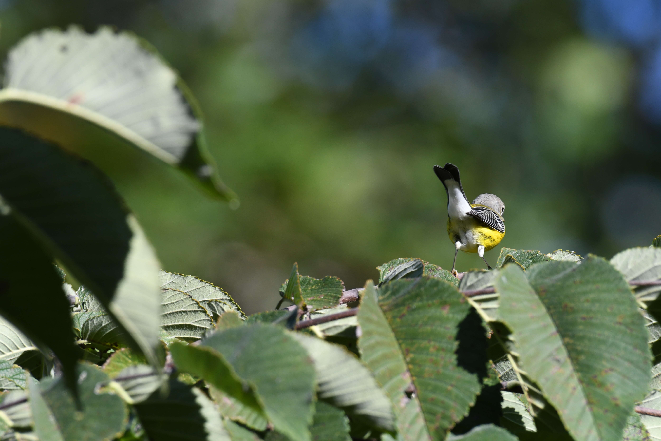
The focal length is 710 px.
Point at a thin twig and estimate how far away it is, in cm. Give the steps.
Pixel: (326, 319)
Opposite edges: (296, 326), (357, 310)
Size in pixels = √((357 − 296)² + (326 − 310)²) = 63 px
True size ≈ 4.8 cm
Depth = focal length × true size / size in pixels = 710 × 4.8 / 63 = 54.1 cm
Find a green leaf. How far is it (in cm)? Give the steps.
Pixel: (348, 383)
Opposite edges: (299, 333), (393, 430)
Size in pixels = √((393 − 299)² + (430 − 333)²) = 135 px
True size ≈ 9.4 cm
Depth = focal length × true size / size in pixels = 710 × 9.4 / 135 = 49.4 cm
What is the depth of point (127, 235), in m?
0.468
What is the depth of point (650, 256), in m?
0.534
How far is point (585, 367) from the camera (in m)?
0.500
